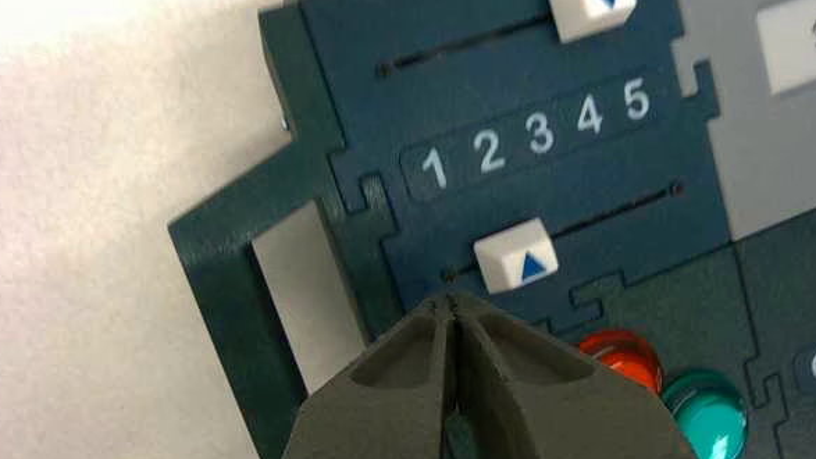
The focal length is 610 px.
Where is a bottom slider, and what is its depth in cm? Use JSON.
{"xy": [517, 255], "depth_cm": 15.2}
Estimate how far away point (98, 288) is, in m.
0.224
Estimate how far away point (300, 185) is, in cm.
15.0
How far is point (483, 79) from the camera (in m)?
0.157
